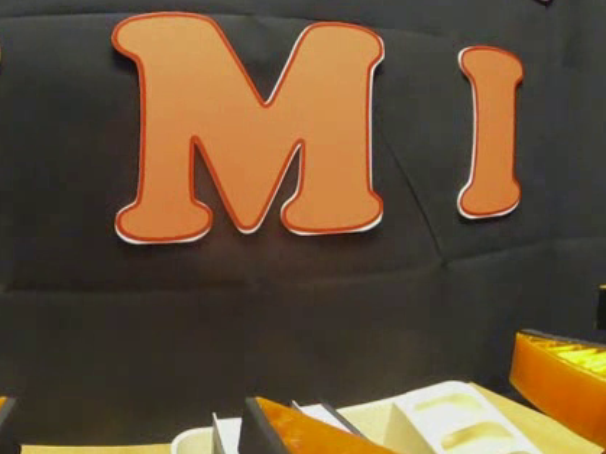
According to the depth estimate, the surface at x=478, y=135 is 0.666 meters from the camera.
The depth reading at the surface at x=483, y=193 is 0.681 meters.
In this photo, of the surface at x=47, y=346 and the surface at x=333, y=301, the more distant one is the surface at x=333, y=301.
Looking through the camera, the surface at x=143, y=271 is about 0.541 meters away.
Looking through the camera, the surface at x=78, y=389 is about 0.557 meters away.
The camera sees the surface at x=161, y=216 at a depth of 0.523 meters.
